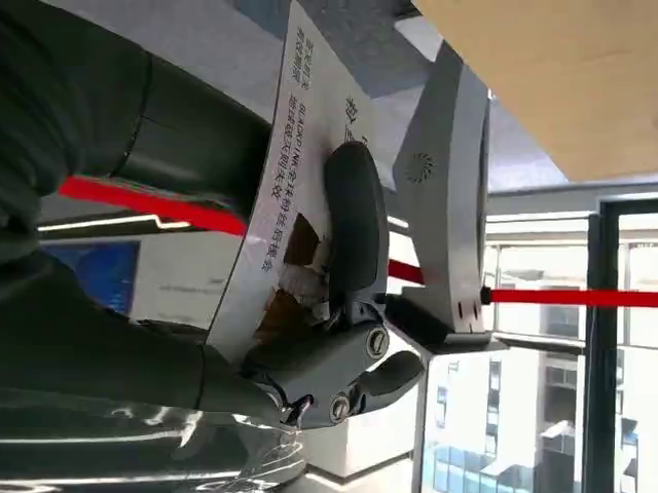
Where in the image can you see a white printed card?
[295, 154]

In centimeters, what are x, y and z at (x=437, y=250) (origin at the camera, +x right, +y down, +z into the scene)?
(30.7, 1.0, 124.7)

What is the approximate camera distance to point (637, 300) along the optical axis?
1.286 m

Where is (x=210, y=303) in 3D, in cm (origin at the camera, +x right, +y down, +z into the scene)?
(-103.7, 50.1, 394.0)

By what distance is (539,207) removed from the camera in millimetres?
3252

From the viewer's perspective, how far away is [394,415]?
3.429 m

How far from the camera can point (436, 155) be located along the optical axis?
1.298 metres

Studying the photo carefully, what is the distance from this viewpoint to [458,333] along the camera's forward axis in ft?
3.925

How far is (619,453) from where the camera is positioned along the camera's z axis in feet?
9.460

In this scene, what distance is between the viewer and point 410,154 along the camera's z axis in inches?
53.28

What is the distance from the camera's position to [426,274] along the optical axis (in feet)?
4.121
